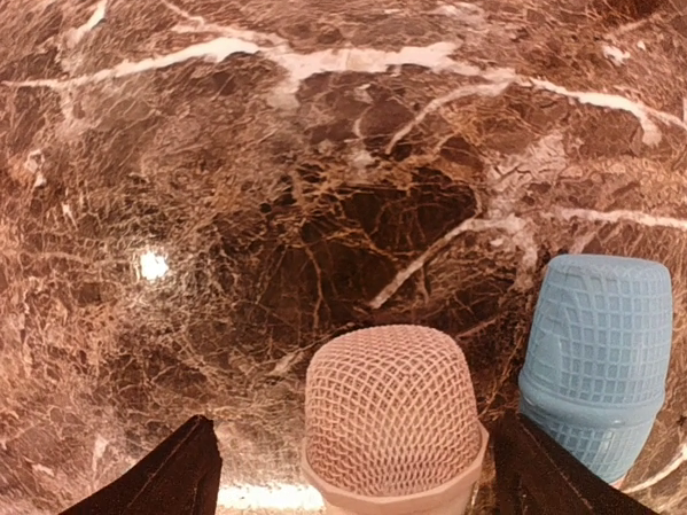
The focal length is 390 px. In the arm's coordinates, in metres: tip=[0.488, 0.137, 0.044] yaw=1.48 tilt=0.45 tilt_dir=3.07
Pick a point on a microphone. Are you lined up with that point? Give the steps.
Microphone: at (396, 439)
Going straight down, the gripper lands at: (357, 440)
Offset right in the picture ≈ 0.008 m
Offset up in the picture ≈ 0.010 m
Picture right, in the arm's axes = (cos(yaw), sin(yaw)) = (cos(1.48), sin(1.48)) = (0.091, 0.996)
Picture up, in the arm's axes = (-sin(yaw), cos(yaw)) = (-0.996, 0.091)
Move = offset right × picture right + offset up × picture up = 0.008 × (0.091, 0.996) + 0.010 × (-0.996, 0.091) = (-0.009, 0.009) m
Goal = tip + move = (0.488, 0.137) + (-0.009, 0.009) = (0.479, 0.146) m
Distance to move = √((-0.009)² + 0.009²) = 0.013 m
Lined up (within 0.02 m)? 0.013 < 0.02, so yes
